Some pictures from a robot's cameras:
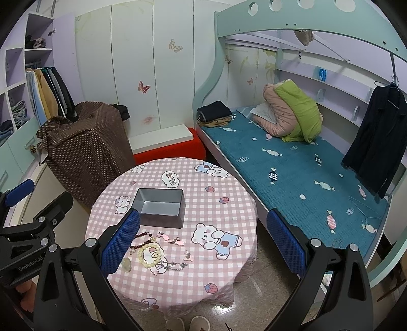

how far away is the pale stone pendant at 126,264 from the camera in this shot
0.321m
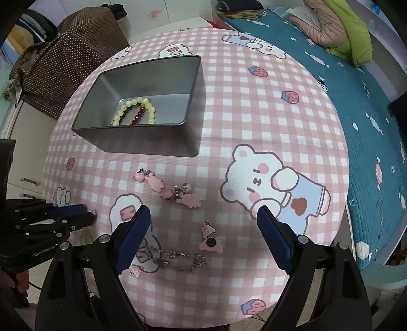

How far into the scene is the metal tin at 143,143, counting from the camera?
0.149m
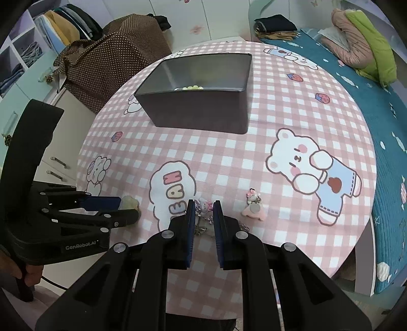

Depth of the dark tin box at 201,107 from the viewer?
0.167m
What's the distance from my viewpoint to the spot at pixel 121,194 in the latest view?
0.193m
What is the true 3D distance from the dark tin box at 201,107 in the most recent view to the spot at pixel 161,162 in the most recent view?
0.086m
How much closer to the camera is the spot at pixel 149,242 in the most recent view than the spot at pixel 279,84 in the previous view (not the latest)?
0.129m
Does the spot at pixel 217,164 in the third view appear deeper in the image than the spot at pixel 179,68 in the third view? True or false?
False
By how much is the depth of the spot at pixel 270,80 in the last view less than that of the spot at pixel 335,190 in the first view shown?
0.580m
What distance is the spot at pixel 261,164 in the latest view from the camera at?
0.167m
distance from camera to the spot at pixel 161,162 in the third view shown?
0.199m
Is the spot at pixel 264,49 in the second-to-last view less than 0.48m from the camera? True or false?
True
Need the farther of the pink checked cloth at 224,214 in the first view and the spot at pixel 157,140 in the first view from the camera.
The spot at pixel 157,140 in the first view
